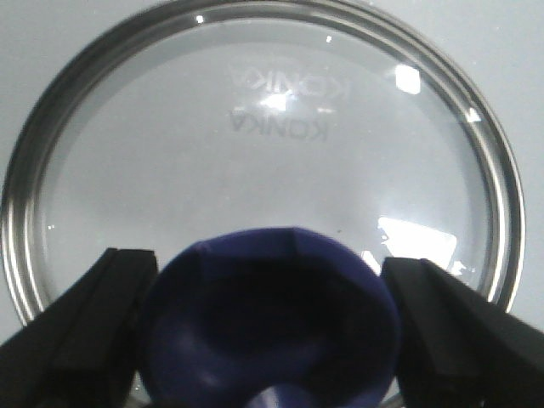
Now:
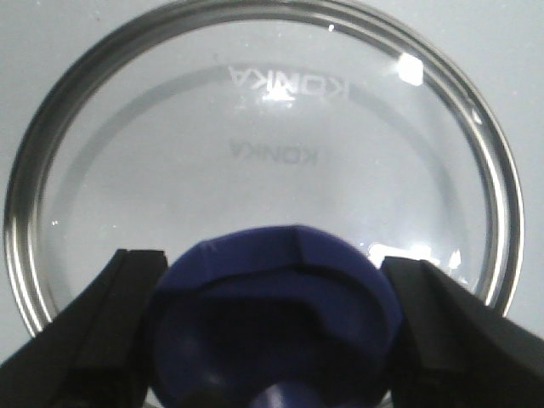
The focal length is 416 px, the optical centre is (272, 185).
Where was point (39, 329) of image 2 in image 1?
[21, 320]
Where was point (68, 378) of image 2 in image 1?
on the gripper
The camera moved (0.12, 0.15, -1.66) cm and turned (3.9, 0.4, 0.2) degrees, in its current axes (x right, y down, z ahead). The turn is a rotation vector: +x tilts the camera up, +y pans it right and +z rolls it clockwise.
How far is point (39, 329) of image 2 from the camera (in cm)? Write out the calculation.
Match in image 1: (21, 320)
Lens distortion: small
Corrected for the turn = (21, 320) rotated by (-3.9, -0.4, -0.2) degrees = (11, 354)
Parallax in x = 11 − 39 = -28 px
Pixels from centre = 11 − 272 = -261 px
Depth = (focal length × move right − pixels from centre × move ahead) / parallax = (416 × 0.12 − (-261) × (-1.66)) / (-28) = (49.92 − 433.26) / (-28) = -383.34 / (-28) = 13.7 cm
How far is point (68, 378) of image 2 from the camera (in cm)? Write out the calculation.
Match in image 1: it moves with the camera, so can't triangulate
Depth by eye ≈ 6.8 cm
